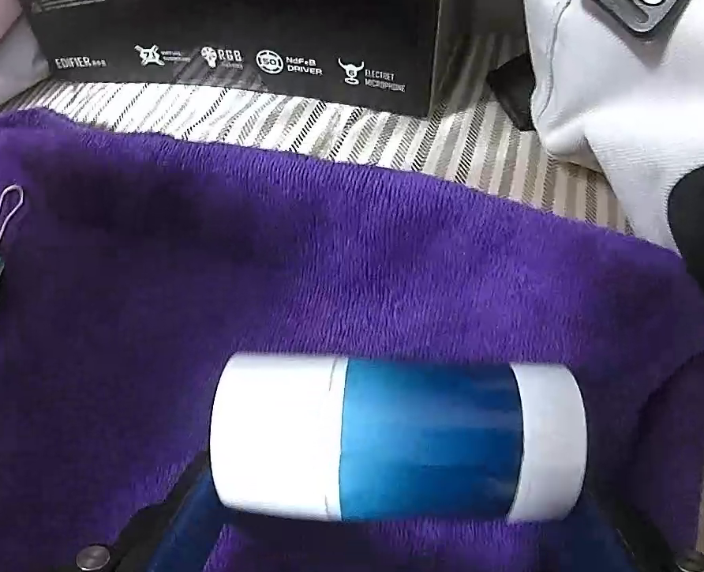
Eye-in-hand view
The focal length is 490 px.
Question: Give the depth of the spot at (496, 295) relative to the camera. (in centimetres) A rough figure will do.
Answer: about 12 cm

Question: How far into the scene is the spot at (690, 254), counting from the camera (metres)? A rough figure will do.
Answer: about 0.10 m

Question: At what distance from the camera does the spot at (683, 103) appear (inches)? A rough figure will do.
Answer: about 4 in

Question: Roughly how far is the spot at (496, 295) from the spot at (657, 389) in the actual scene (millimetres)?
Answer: about 46 mm

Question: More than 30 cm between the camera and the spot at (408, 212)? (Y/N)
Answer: N

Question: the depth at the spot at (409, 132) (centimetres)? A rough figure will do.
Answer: about 18 cm

